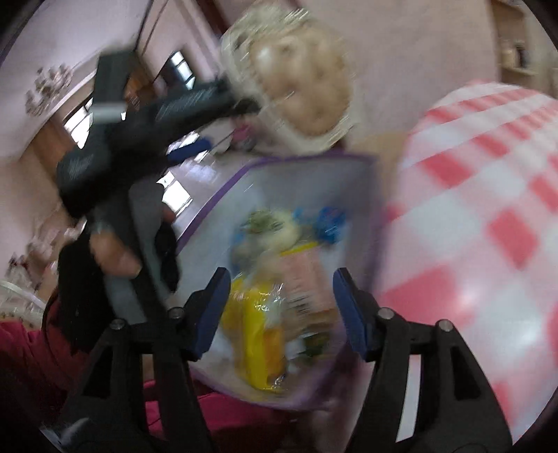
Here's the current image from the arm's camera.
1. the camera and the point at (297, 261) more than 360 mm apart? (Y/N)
N
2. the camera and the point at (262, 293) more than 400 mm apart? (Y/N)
N
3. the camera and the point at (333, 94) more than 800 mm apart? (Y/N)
N
